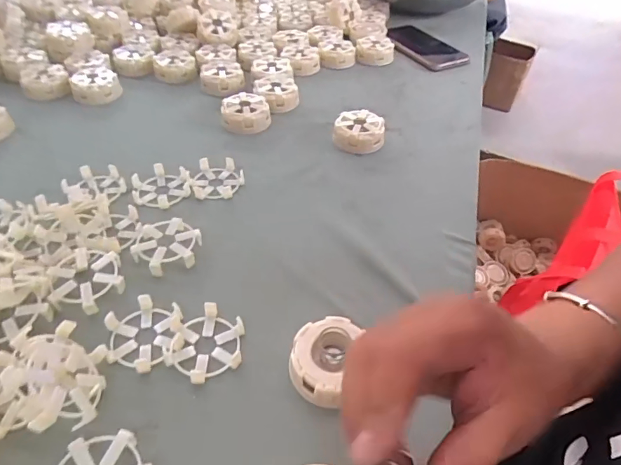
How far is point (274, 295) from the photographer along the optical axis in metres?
0.374

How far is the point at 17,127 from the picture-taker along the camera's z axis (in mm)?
509

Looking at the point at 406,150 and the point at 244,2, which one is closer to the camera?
the point at 406,150

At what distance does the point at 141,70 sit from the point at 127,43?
2.20 inches

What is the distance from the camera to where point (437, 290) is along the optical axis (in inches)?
15.11

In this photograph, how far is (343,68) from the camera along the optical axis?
2.210 ft

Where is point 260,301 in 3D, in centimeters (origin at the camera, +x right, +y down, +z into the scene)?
(-4.2, 5.8, 36.8)

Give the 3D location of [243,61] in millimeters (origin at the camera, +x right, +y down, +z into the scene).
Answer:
(-99, -253, 649)

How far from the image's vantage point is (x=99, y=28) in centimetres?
64.0

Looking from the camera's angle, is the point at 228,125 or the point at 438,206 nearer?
the point at 438,206

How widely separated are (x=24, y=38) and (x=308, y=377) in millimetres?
627

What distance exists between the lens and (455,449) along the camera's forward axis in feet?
0.608

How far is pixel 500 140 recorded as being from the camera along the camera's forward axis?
1.759 metres

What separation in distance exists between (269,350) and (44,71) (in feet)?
1.593

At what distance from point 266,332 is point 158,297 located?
0.306 ft

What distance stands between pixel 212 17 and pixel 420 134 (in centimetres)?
35.2

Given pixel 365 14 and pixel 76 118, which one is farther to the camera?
pixel 365 14

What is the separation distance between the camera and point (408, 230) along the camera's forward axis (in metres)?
0.437

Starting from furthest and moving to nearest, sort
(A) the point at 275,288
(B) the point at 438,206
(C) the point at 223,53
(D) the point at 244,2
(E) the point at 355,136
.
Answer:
1. (D) the point at 244,2
2. (C) the point at 223,53
3. (E) the point at 355,136
4. (B) the point at 438,206
5. (A) the point at 275,288

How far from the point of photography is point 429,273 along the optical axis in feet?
1.305

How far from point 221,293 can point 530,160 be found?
5.708 ft

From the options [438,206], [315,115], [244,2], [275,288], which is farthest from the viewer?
[244,2]

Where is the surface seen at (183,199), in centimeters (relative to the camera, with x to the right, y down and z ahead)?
(-13.0, -3.3, 45.0)
